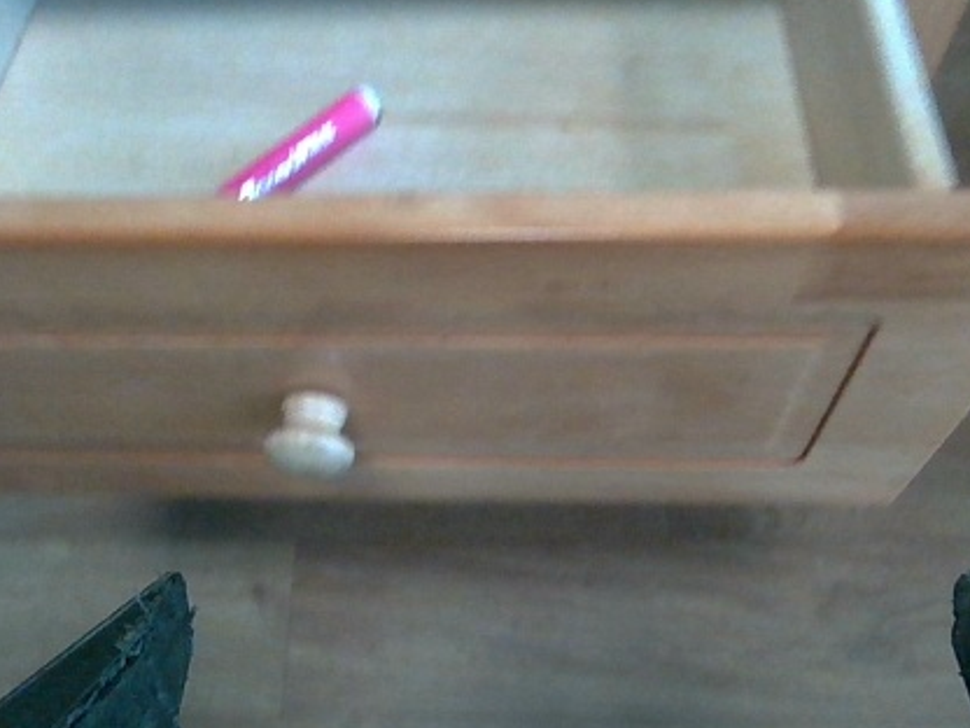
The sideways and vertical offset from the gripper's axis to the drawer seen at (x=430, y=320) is 2.0 cm to the left and 2.9 cm down.
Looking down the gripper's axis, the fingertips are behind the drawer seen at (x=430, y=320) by 12.9 cm.
